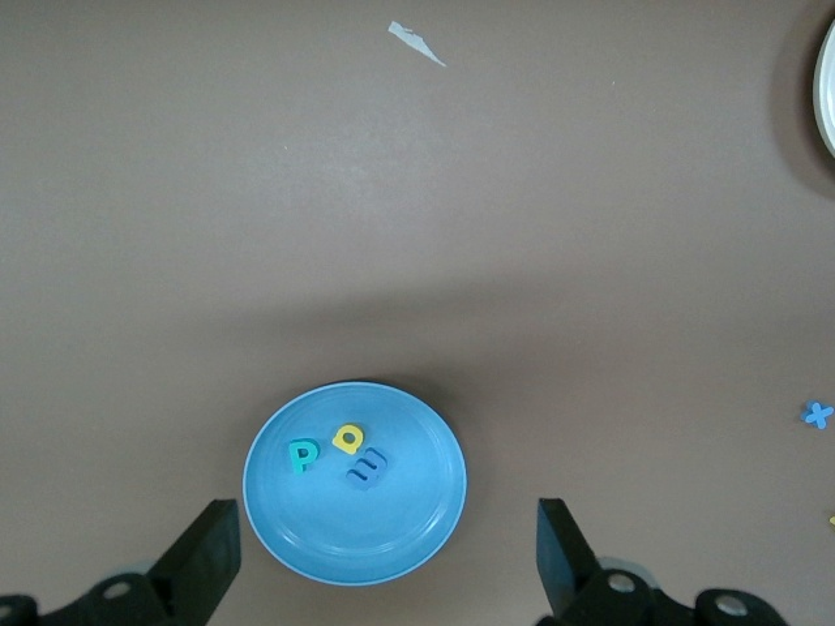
Input: Could you work out the full three-part move from my fingertips to the blue plate @ (360, 518)? Measure in centimetres. Count right and up and forward as positive.
Output: -4.7, -15.3, +29.8
